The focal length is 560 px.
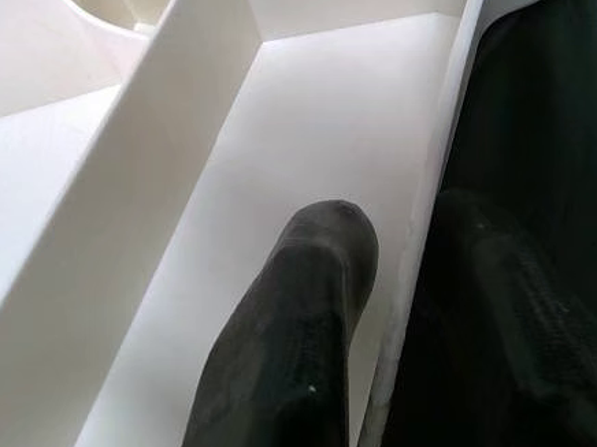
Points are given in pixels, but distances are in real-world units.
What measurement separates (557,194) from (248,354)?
0.264 feet

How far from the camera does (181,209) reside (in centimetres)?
13.5

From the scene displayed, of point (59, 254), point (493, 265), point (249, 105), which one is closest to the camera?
point (493, 265)

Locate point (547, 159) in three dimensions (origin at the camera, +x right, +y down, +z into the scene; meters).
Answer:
(0.055, -0.014, 0.118)

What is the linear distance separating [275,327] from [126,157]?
0.070 metres

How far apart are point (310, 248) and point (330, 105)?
71mm

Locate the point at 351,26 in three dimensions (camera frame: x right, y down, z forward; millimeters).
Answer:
(15, -56, 152)

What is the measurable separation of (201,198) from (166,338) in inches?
1.35

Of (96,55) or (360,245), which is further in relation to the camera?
(96,55)

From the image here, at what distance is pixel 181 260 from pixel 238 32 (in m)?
0.068

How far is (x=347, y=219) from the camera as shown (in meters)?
0.080

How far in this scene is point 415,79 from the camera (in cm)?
13.5

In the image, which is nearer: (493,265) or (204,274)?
(493,265)

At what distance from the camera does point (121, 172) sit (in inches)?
4.69

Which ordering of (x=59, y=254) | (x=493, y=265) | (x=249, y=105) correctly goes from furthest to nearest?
1. (x=249, y=105)
2. (x=59, y=254)
3. (x=493, y=265)

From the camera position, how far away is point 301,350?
0.061m

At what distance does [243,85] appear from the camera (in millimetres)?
155

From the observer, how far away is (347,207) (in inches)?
3.25

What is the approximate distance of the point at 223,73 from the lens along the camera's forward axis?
14.8 cm

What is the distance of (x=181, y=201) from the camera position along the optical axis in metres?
0.135

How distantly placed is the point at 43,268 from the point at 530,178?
0.321ft

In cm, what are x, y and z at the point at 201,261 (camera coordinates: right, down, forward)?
(-2.2, 0.9, 12.9)
